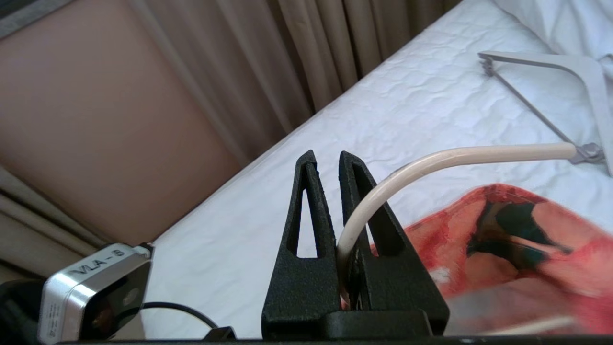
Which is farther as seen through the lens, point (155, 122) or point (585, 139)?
point (155, 122)

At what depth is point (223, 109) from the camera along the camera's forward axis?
58.36 inches

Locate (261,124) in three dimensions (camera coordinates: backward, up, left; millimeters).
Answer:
(-1624, 253, 249)

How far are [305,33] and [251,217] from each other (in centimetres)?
99.7

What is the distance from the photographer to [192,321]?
0.592 m

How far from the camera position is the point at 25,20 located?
0.986 m

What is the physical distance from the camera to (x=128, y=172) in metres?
1.357

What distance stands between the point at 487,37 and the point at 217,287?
38.81 inches

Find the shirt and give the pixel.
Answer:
(503, 239)

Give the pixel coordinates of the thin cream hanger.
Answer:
(455,155)

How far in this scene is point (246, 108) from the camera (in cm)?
153.9

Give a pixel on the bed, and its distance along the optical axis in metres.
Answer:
(383,110), 0.837 metres

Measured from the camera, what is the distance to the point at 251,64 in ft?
4.683

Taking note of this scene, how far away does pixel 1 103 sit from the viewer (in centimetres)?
103.0

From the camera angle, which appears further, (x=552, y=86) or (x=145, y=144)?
(x=145, y=144)

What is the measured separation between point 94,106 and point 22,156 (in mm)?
301

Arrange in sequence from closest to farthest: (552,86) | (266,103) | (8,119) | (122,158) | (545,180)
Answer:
(545,180), (552,86), (8,119), (122,158), (266,103)

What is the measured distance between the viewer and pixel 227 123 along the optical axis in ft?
4.990

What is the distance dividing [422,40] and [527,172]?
0.590 metres

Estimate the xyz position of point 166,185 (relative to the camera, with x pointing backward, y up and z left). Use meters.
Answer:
(-1.488, -0.062, 0.691)
